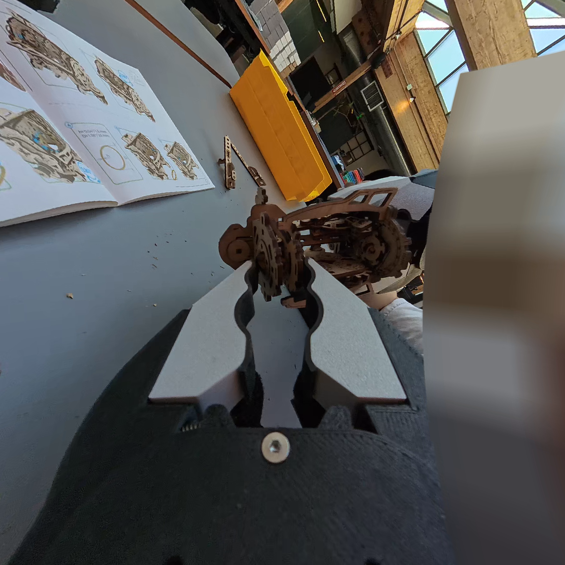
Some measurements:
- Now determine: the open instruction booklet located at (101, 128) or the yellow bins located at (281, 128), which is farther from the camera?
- the yellow bins
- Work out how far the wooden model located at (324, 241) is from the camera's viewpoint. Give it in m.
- 0.168 meters
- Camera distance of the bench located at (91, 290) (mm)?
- 135 millimeters
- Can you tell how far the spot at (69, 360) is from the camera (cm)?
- 11.5 centimeters
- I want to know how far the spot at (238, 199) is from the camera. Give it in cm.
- 34.9 centimeters
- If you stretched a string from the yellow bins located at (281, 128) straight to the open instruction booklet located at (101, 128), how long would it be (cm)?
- 43.0 centimeters
